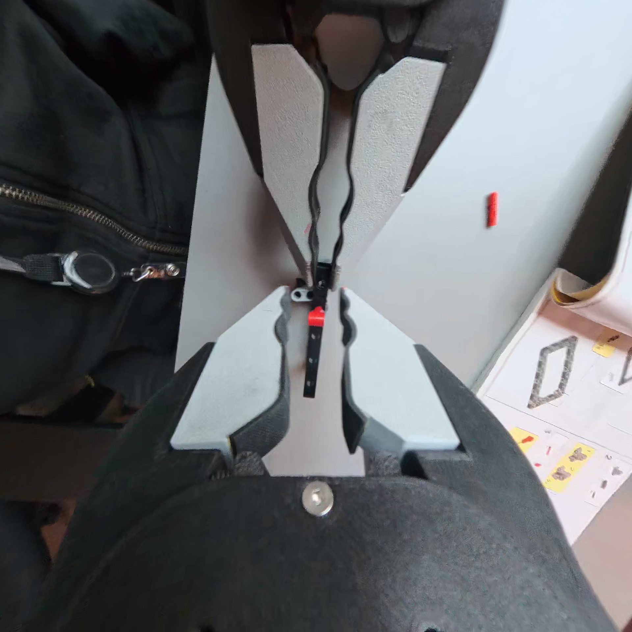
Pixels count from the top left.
Which is the far one, the spot at pixel 566,517 or the spot at pixel 421,19?
Answer: The spot at pixel 566,517.
Which is the far one, the spot at pixel 244,278 or the spot at pixel 606,515?
Answer: The spot at pixel 606,515.
Which is the far one, the spot at pixel 466,372 or the spot at pixel 417,12?
Answer: The spot at pixel 466,372.
Can you estimate how far the spot at pixel 417,12 is from the spot at pixel 421,19?
Answer: 2mm.
